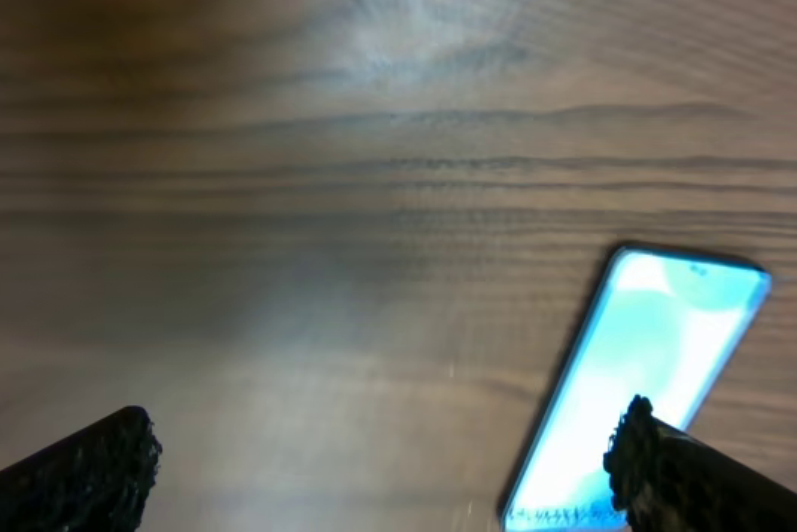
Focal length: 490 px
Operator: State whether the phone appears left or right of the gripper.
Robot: right
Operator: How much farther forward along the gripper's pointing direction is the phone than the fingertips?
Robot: approx. 9.7 cm
